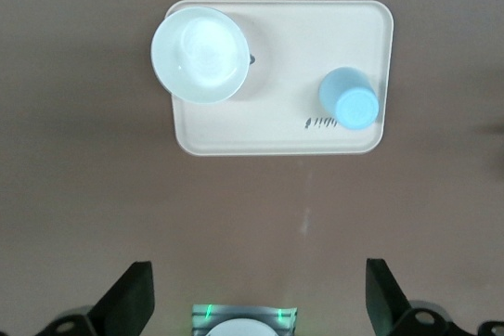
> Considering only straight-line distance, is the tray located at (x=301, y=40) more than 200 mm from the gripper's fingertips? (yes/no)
yes
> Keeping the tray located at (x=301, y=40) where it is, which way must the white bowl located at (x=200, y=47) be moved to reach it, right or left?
right
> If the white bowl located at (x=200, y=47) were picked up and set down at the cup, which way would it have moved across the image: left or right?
right
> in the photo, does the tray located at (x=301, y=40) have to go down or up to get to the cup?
down
